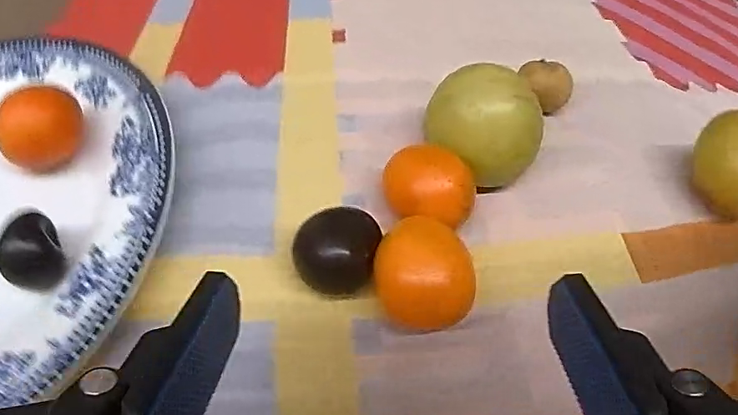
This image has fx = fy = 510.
What does the dark plum at (336,244) measure across in centimetres? Number only.
2.6

Which of the two, the small brown fruit at (549,78) or the dark plum at (336,244), is further from the camera?
small brown fruit

